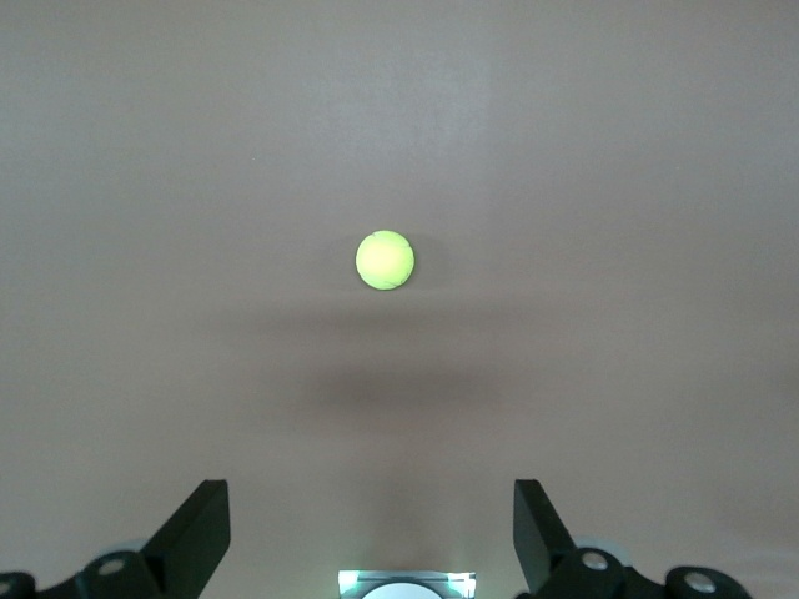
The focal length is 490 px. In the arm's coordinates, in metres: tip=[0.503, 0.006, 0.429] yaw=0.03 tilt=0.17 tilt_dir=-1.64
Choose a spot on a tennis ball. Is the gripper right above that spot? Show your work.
Tennis ball: at (383, 262)
Going straight down, the gripper lands at: (399, 273)
Offset right in the image ≈ -0.017 m
Offset up in the image ≈ 0.013 m
Image right, in the arm's axes = (cos(yaw), sin(yaw)) = (cos(0.03), sin(0.03)) = (1.000, 0.030)
Image up, in the arm's axes = (-sin(yaw), cos(yaw)) = (-0.030, 1.000)
Move = offset right × image right + offset up × image up = -0.017 × (1.000, 0.030) + 0.013 × (-0.030, 1.000) = (-0.017, 0.012) m
Goal = tip + move = (0.503, 0.006) + (-0.017, 0.012) = (0.486, 0.018) m
Length of the move = √((-0.017)² + 0.012²) = 0.021 m
Lined up (within 0.02 m)? 0.021 ≥ 0.02, so no
